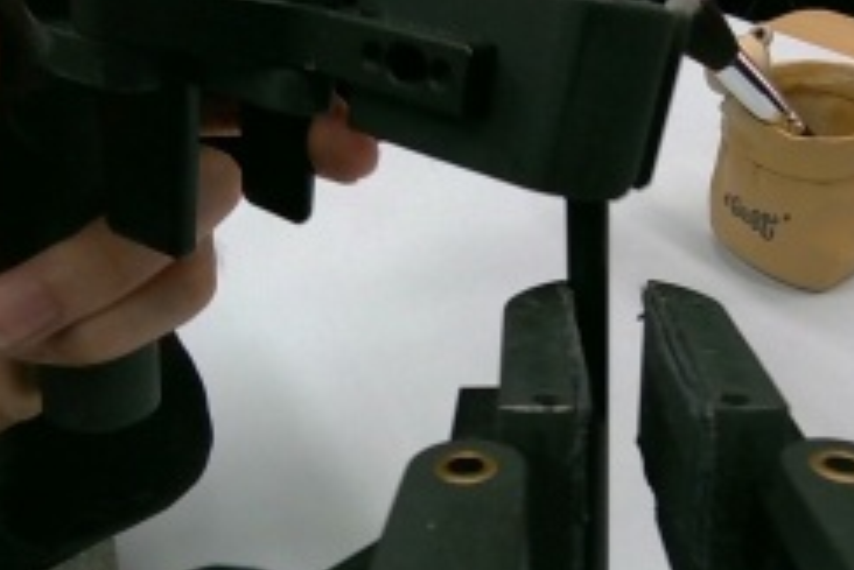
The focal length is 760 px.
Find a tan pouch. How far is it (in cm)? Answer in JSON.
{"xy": [803, 187], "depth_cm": 30.9}
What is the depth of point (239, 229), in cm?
46.2
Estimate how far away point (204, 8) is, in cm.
9.5
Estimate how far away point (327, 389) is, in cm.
33.8
